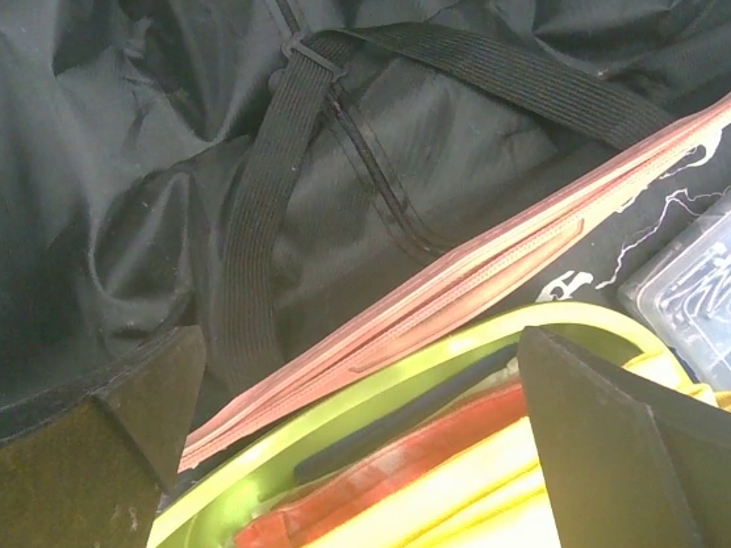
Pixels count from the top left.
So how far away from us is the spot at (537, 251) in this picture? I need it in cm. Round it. 22cm from the camera.
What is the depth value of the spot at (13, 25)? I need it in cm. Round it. 25cm, roughly.
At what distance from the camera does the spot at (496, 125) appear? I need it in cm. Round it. Depth: 26cm.
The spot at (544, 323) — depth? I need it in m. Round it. It's 0.23m away.
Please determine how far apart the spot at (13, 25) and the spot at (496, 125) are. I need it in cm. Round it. I get 22cm.
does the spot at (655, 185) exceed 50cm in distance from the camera No
